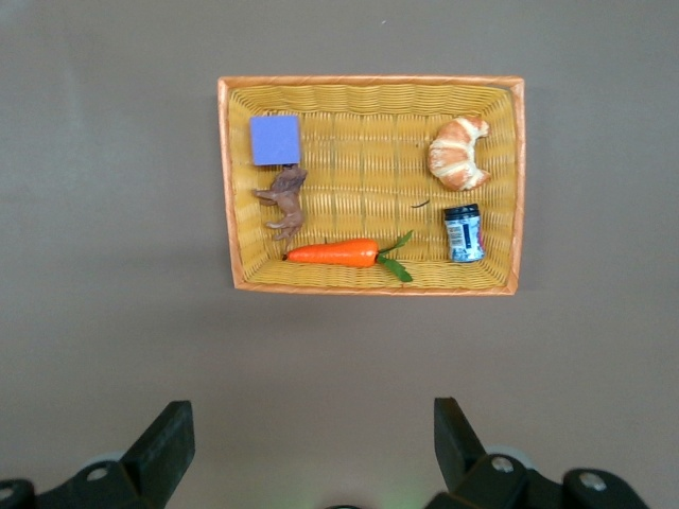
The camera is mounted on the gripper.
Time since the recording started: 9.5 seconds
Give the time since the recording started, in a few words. 9.5 seconds
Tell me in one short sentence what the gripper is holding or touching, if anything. The gripper isn't holding or touching anything.
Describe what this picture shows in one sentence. A yellow wicker basket on a grey surface holds a blue block, a brown animal figure, a carrot, a croissant and a small container with a dark lid, with two black gripper fingers at the bottom of the view.
the tray at column 371, row 83, width
Use a full sentence. In reality, the tray at column 371, row 83 is 39.0 cm wide.
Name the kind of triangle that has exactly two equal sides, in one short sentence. It is an isosceles triangle.
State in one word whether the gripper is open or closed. Open
